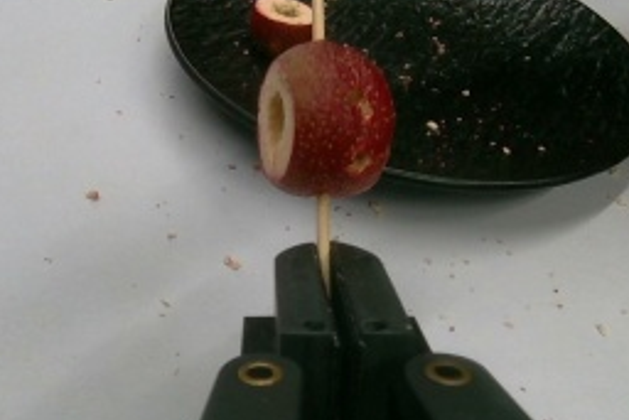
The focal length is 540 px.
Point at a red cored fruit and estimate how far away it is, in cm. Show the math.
Position in the image: (325, 116)
Edges: (326, 40), (326, 192)
Size in pixels = 192 − 40 = 152 px
Actual size ≈ 2.4 cm
Distance from the camera = focal length × actual size ÷ size in pixels = 540 × 2.4 ÷ 152 = 8.5 cm
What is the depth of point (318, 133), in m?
0.081
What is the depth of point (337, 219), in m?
0.185
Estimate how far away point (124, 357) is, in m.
0.144
